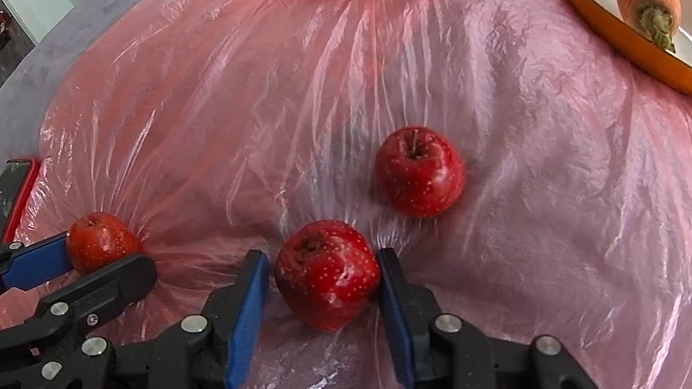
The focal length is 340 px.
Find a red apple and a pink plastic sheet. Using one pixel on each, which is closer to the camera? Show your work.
Red apple: at (325, 267), depth ≈ 9.6 cm
Pink plastic sheet: at (232, 111), depth ≈ 15.2 cm
Depths: 9.6 < 15.2
Closer to the camera: red apple
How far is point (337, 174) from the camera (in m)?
0.130
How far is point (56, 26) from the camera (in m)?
0.337
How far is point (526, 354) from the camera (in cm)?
6.5
